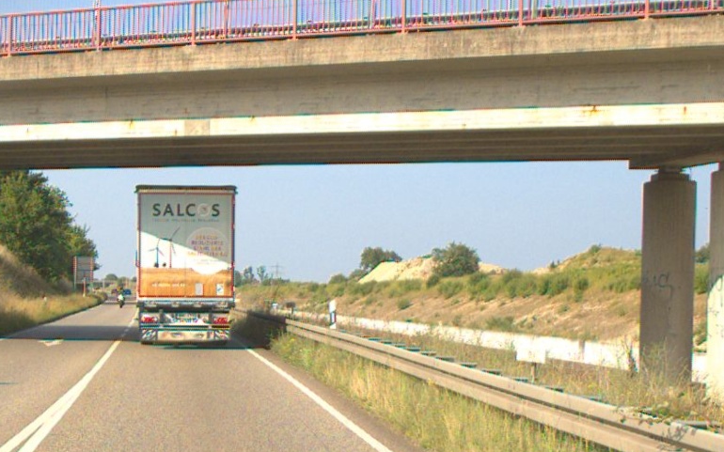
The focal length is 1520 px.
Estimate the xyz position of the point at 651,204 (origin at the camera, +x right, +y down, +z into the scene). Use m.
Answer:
(7.38, -0.52, 39.93)

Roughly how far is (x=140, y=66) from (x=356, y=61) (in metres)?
5.31

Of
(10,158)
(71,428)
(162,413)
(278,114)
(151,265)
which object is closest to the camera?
(71,428)

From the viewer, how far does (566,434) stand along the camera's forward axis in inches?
511

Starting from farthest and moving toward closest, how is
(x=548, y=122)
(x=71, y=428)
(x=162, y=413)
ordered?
(x=548, y=122)
(x=162, y=413)
(x=71, y=428)

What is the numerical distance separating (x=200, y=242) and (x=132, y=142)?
3047mm

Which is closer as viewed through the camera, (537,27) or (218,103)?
(537,27)

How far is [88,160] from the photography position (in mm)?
44717

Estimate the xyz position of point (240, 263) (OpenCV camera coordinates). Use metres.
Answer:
(-3.11, 0.92, 38.49)

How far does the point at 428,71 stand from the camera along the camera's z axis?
1293 inches

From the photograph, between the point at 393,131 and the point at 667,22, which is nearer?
the point at 667,22

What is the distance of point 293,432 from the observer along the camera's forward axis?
16849mm

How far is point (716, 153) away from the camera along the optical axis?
3591 cm

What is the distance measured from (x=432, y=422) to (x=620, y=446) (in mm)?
4684

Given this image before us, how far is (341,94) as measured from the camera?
33.8m

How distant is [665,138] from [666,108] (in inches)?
193

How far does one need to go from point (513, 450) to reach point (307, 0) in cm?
2166

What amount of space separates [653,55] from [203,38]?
976cm

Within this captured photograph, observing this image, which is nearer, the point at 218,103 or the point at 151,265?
the point at 218,103

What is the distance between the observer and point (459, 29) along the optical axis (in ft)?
104

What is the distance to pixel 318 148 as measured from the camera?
129ft

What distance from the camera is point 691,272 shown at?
129ft

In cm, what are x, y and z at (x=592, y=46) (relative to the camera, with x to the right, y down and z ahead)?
(447, -333, 3032)
